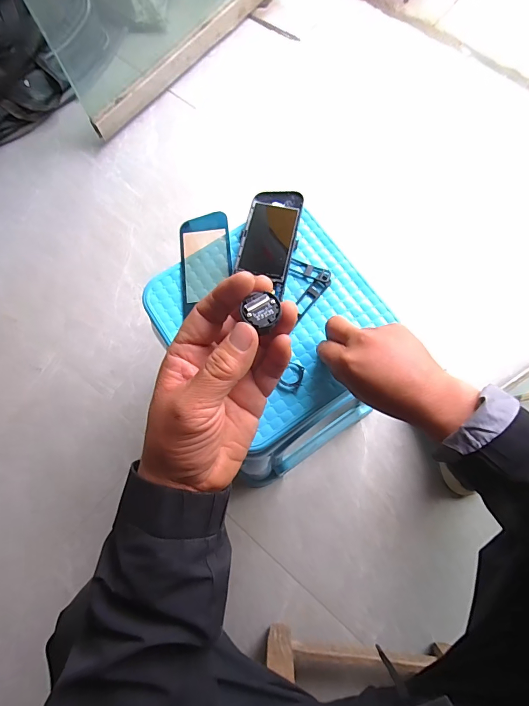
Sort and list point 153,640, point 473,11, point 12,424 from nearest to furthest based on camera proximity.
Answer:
point 153,640 → point 12,424 → point 473,11

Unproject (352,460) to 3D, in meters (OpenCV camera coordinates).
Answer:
(0.207, 0.254, 0.860)

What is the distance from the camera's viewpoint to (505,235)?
46.07 inches

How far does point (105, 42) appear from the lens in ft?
3.610

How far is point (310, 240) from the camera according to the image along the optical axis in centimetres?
49.5

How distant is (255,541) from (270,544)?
0.112 ft

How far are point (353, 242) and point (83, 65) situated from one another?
3.340 feet

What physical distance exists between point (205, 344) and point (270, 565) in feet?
2.363

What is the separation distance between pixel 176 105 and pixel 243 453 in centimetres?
122.5

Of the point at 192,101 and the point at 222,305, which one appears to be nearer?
the point at 222,305

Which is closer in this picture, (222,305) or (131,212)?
(222,305)

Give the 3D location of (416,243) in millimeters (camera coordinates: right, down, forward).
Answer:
(562, -405, 1345)

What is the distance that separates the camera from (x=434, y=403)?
1.110 feet

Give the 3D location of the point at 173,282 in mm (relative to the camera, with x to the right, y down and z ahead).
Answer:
(-121, -93, 482)

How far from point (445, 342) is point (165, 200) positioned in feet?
3.652

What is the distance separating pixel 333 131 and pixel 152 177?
0.601 meters

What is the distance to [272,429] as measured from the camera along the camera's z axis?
0.433 metres

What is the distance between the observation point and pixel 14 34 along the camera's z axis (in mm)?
930

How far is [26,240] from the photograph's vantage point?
1.003 m

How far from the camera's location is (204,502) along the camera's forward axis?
25.7cm

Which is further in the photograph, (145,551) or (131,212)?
(131,212)

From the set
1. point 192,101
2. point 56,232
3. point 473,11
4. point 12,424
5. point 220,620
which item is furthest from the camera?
point 473,11

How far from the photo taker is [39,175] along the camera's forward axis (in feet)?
3.484
